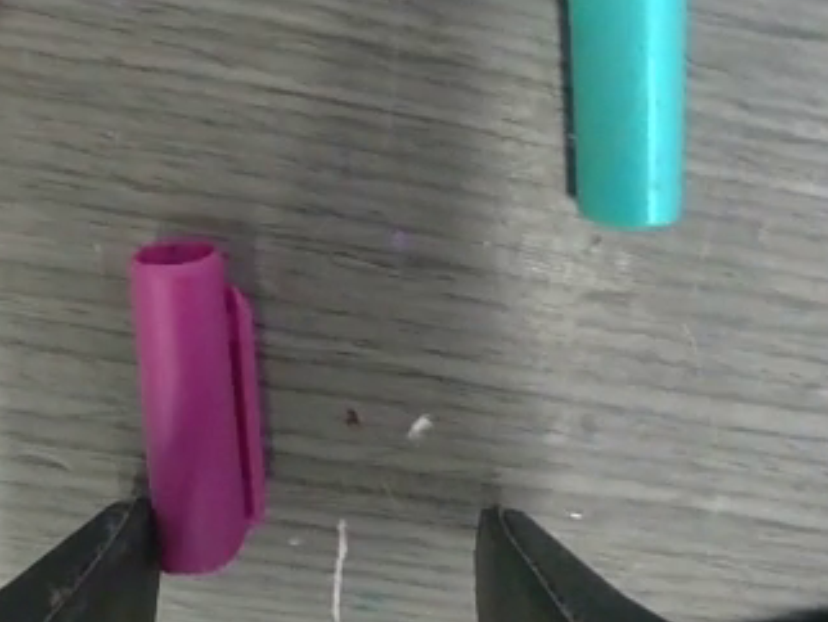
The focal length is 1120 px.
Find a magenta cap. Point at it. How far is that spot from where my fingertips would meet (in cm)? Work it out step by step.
Where the fingertips would meet: pixel (311, 534), depth ≈ 14.9 cm
Magenta cap: pixel (194, 404), depth ≈ 13.3 cm
Ahead = object depth − fingertip depth = 13.3 − 14.9 = -1.6 cm
Right of the fingertips ≈ -1.4 cm
Down from the fingertips ≈ -1.7 cm
Straight-line distance = √(ahead² + right² + down²) = √((-1.6)² + (-1.4)² + (-1.7)²) = 2.7 cm
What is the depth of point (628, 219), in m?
0.128
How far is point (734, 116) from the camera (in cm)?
13.1
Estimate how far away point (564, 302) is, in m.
0.140
